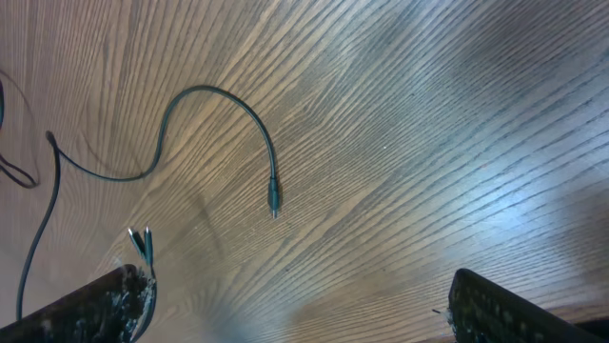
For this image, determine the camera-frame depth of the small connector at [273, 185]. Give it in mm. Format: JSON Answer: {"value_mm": 319}
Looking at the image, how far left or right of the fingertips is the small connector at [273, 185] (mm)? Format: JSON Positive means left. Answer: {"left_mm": 30}
